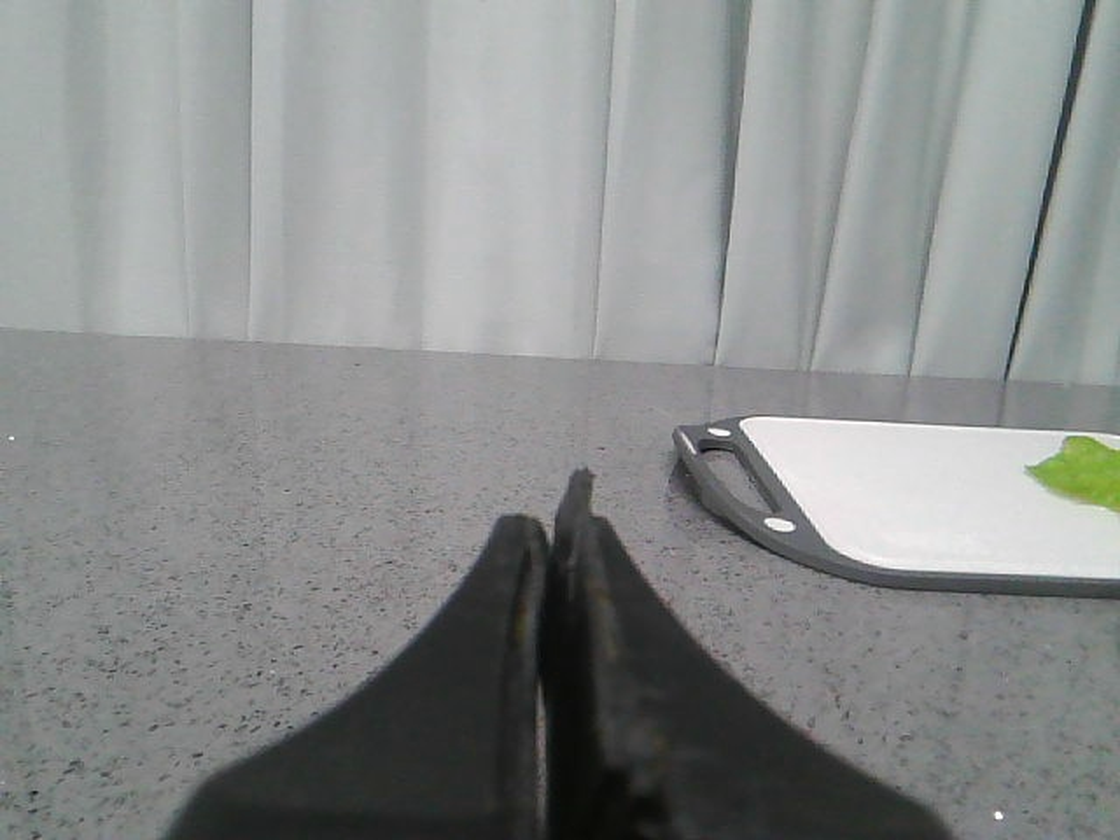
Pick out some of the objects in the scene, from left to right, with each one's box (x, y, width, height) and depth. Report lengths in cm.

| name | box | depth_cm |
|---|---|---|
| white curtain | [0, 0, 1120, 383] | 77.4 |
| white cutting board | [740, 416, 380, 163] | 48.8 |
| green leafy vegetable | [1027, 436, 93, 77] | 52.2 |

